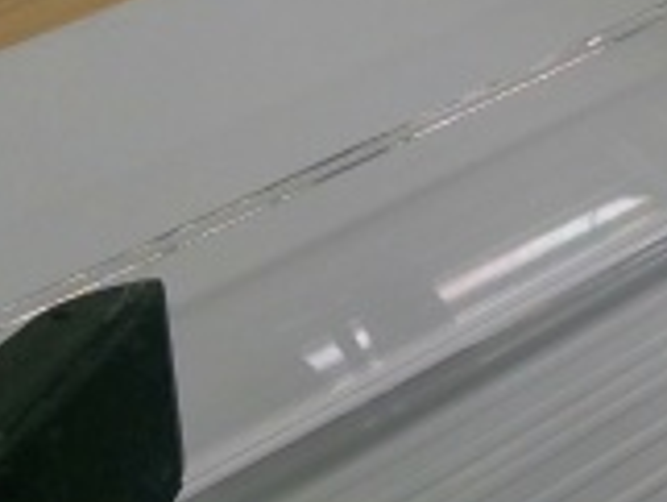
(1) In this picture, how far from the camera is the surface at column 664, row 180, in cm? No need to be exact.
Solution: 26 centimetres or so.
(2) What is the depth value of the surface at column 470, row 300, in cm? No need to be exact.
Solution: Its depth is about 24 centimetres.
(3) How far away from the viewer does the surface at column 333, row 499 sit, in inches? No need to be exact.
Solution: Roughly 8 inches.
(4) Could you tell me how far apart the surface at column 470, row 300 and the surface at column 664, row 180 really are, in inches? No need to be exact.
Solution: It's about 3 inches.
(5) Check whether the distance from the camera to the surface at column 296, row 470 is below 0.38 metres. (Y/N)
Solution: Y
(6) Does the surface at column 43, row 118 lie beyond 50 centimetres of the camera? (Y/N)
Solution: N
